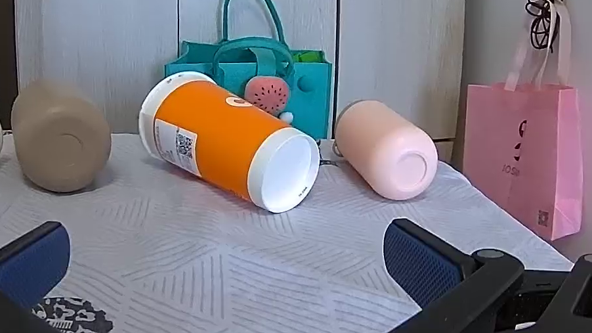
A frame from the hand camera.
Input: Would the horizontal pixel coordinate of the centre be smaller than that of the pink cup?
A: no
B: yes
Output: B
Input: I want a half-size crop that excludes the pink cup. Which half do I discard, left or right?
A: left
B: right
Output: B
